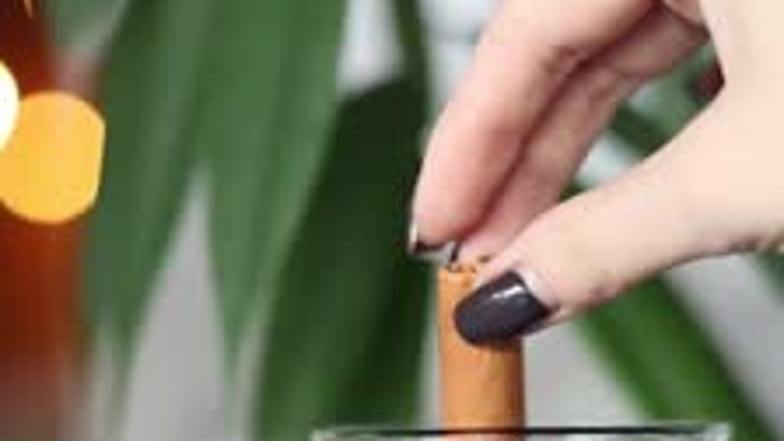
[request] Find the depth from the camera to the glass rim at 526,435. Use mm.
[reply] Its depth is about 809 millimeters.
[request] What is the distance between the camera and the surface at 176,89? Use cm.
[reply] 104 centimeters or so.
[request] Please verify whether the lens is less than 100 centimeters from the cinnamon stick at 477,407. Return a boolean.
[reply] True
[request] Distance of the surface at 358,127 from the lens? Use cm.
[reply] It's roughly 111 centimeters from the lens.
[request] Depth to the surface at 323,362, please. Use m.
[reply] Somewhere near 1.09 meters.
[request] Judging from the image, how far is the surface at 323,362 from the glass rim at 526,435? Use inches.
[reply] approx 11 inches
